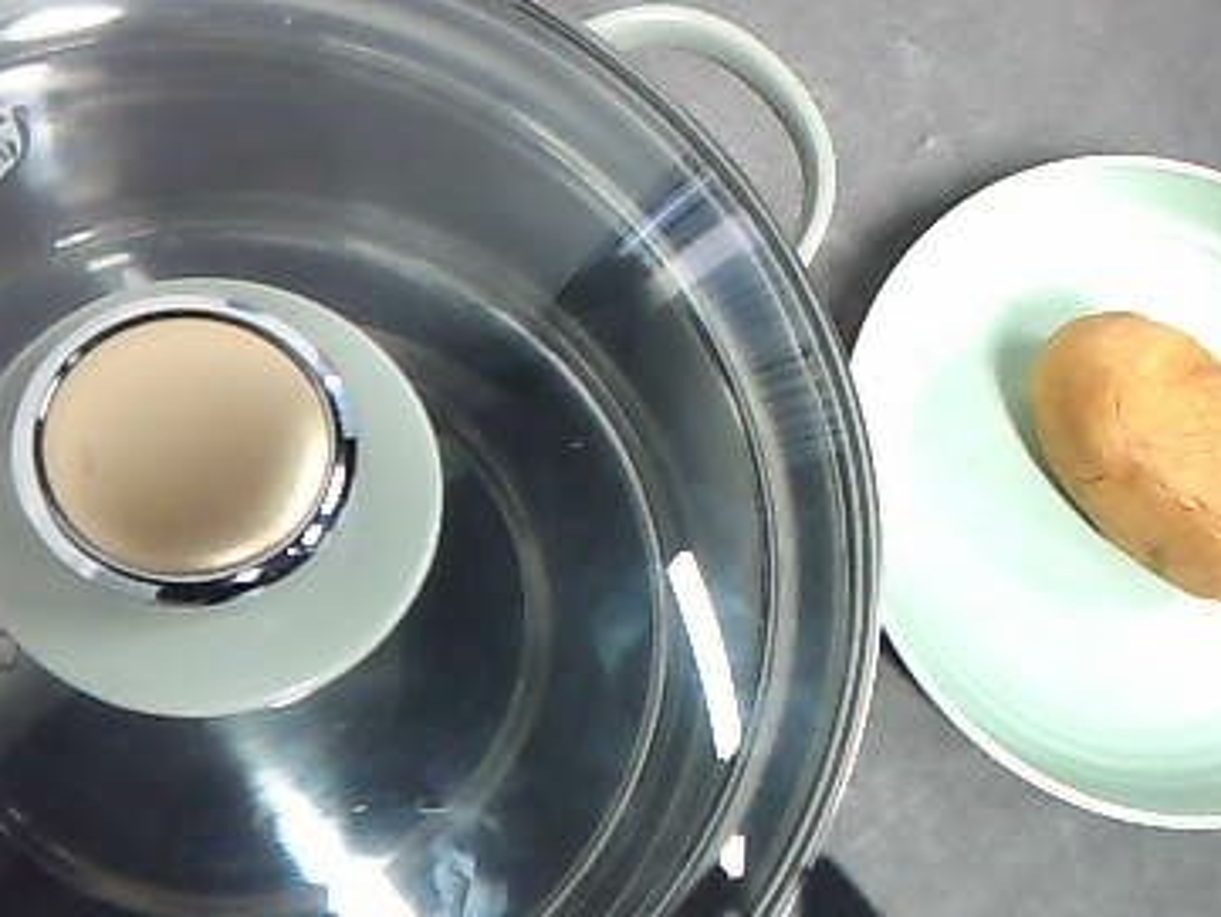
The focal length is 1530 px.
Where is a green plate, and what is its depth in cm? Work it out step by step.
Pixel: (1151, 705)
Opposite edges: (1129, 158), (1211, 823)
Size in the image = sqrt((1211 - 1129)^2 + (823 - 158)^2) = 670 px
True size: about 20.5 cm
Distance from the camera = focal length * true size / size in the image = 1530 * 20.5 / 670 = 46.8 cm
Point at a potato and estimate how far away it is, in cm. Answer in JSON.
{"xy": [1175, 451], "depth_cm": 43.1}
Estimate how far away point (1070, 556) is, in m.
0.471
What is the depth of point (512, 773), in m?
0.378
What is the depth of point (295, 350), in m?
0.226
